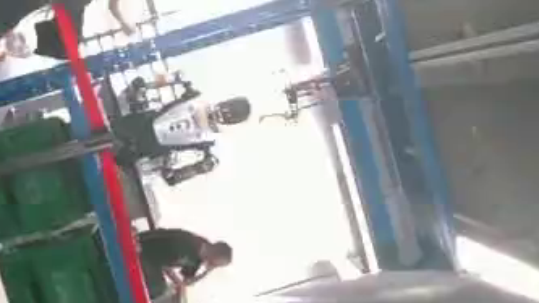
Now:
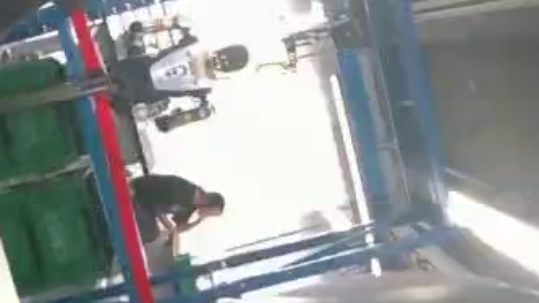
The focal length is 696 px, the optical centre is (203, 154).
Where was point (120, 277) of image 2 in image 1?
out of view
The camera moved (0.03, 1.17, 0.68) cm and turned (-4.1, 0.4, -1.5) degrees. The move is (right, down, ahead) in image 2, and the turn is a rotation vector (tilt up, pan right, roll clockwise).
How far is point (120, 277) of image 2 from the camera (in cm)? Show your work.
Match in image 1: out of view, so can't triangulate
Estimated depth ≈ 221.2 cm
